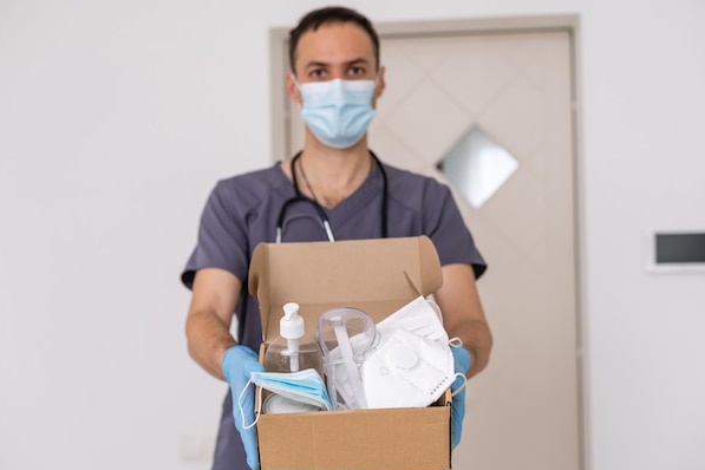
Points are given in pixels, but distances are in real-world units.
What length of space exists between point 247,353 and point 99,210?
1.38 metres

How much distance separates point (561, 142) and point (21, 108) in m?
1.63

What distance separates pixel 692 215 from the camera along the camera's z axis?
7.19 ft

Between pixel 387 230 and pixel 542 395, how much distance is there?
1182 mm

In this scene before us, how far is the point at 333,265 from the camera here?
1116mm

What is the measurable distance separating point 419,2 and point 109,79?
942mm

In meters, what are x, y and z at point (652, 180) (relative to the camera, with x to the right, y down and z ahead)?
(0.87, -0.16, 2.20)

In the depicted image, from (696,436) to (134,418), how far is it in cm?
166

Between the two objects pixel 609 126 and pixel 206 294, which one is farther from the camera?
pixel 609 126

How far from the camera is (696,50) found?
219 centimetres

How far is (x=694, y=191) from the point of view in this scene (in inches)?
86.4

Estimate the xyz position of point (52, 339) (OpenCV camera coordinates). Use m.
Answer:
(-0.89, 0.31, 2.25)

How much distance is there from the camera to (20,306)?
2.26m

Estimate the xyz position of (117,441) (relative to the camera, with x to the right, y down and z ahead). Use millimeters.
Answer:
(-698, 612, 2248)

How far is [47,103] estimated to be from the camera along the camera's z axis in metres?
2.25

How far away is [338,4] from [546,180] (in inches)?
32.4

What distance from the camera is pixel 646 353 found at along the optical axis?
2.21m

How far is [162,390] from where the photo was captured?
224 centimetres

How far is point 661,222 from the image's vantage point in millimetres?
2197

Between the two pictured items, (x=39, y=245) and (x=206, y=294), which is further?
(x=39, y=245)
